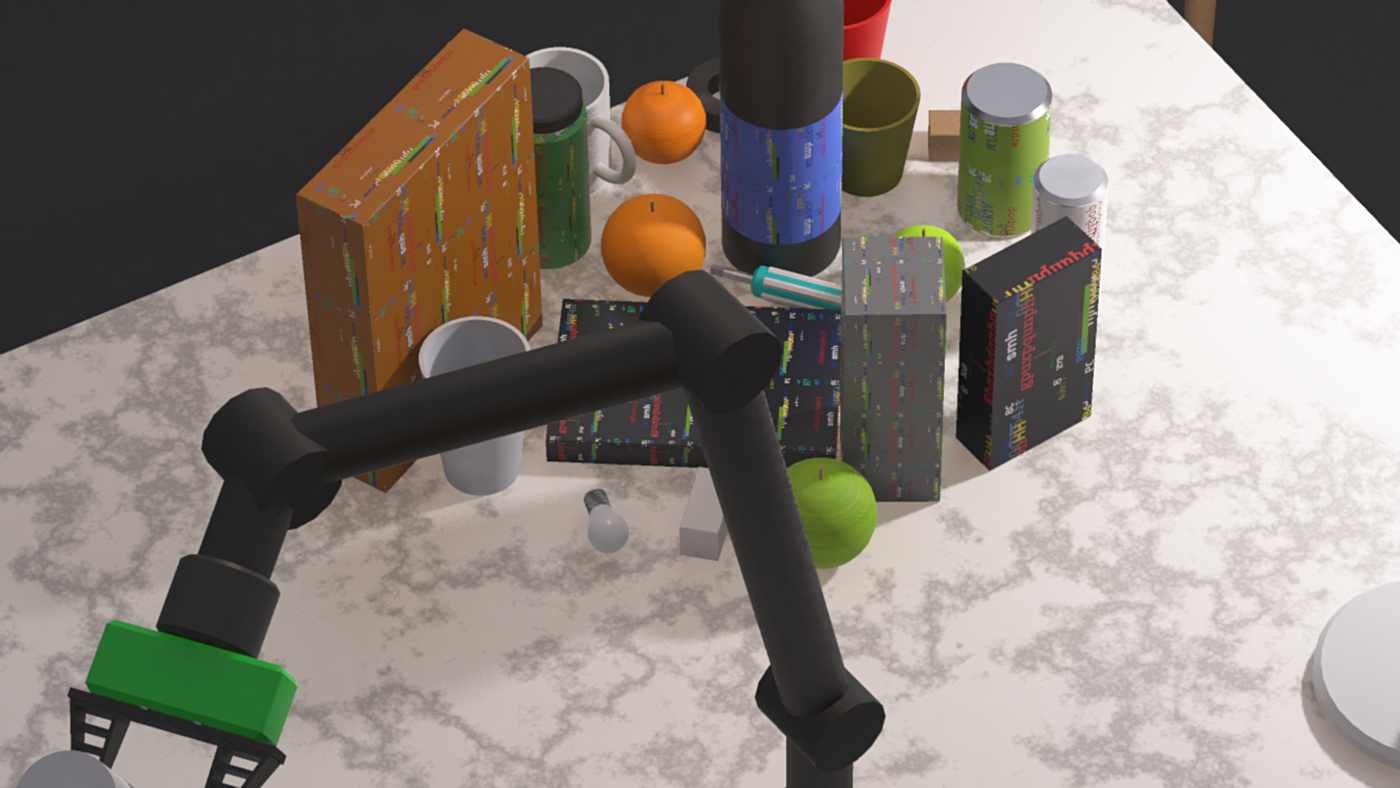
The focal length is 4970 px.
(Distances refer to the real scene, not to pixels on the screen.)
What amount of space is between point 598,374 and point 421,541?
661 millimetres

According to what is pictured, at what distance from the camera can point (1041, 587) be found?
11.248 feet

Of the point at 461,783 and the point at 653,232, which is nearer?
the point at 461,783

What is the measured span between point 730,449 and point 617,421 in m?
0.620

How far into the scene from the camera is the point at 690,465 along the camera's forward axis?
11.504ft

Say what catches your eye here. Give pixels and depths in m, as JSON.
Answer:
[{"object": "box", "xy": [1027, 342], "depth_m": 3.429}, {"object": "block", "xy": [703, 520], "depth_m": 3.434}]

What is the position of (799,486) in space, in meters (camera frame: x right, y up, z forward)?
(0.068, -0.063, 3.402)

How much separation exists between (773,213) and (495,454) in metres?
0.287

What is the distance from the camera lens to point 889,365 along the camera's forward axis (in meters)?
3.381

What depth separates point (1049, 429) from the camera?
351.4 cm

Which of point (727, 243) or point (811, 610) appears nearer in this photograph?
point (811, 610)

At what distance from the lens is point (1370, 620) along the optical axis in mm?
3381

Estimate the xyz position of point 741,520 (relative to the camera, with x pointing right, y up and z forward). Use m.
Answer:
(0.025, -0.075, 2.956)

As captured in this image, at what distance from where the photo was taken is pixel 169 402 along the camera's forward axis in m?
3.557

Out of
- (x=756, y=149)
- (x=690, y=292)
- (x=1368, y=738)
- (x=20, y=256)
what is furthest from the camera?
(x=20, y=256)

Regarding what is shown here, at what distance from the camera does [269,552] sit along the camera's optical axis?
2.832 meters

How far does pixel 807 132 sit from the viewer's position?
138.80 inches

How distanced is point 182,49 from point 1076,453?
1.490 meters
